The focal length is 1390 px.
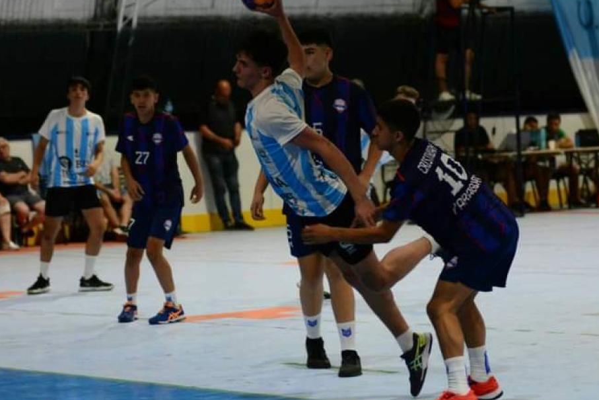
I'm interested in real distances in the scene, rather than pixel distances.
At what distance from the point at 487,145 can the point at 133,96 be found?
44.7ft

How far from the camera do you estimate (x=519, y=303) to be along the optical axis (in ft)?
35.5

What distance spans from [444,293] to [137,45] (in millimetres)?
15251

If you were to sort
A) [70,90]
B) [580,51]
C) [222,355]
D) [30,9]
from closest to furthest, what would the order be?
[222,355]
[70,90]
[30,9]
[580,51]

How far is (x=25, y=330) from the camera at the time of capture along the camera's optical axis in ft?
33.8

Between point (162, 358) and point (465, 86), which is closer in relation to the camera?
point (162, 358)

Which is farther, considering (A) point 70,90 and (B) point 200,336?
(A) point 70,90

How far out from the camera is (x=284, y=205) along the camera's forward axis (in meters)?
7.79

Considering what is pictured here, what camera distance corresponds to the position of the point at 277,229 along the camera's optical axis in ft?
71.8

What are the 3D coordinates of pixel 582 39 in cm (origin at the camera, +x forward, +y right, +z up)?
(2536, 519, 294)

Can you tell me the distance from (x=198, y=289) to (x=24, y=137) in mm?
7960

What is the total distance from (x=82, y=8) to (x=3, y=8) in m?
1.30

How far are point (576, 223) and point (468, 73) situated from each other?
434 cm

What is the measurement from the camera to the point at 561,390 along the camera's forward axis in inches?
276

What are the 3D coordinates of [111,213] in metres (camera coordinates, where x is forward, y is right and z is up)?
(19.69, -2.67, -0.19)

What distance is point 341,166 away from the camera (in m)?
6.92

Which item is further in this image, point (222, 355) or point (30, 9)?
point (30, 9)

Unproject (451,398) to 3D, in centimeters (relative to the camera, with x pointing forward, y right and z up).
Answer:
(651, 71, -93)

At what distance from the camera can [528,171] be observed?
2436 cm

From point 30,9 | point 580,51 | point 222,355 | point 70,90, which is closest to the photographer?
point 222,355

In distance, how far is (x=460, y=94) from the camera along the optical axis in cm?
2368

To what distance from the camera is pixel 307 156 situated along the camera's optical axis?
735 cm

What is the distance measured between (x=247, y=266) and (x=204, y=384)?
7490 mm
